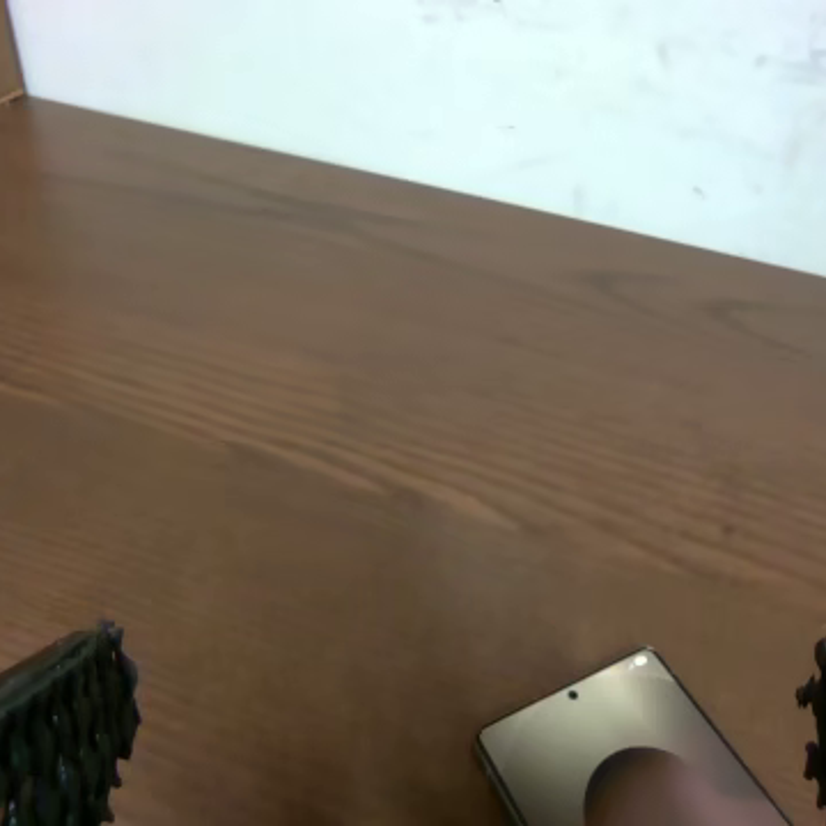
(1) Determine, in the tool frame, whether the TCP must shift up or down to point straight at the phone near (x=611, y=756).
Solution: The gripper should go down.
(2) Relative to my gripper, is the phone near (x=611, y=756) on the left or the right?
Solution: I'd say right.
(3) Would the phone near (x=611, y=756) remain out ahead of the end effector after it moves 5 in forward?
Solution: no
